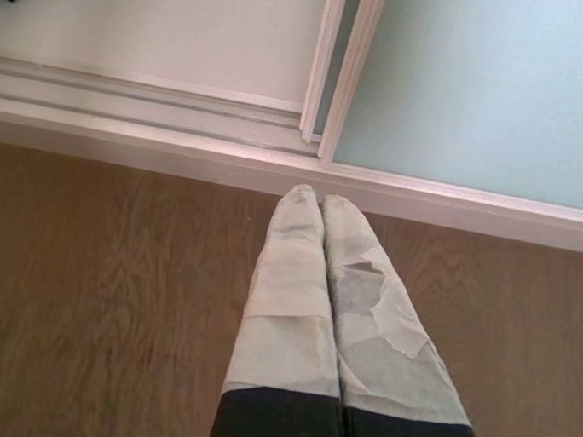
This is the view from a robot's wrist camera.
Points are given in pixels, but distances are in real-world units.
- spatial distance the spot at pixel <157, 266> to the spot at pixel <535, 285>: 54.6 cm.
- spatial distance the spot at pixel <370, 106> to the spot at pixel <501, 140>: 16.3 cm.
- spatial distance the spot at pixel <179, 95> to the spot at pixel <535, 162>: 48.2 cm.
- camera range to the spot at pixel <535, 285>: 81.1 cm.
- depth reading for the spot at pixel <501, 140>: 66.0 cm.
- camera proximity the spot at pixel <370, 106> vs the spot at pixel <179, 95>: The spot at pixel <370, 106>.
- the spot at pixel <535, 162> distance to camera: 68.7 cm.
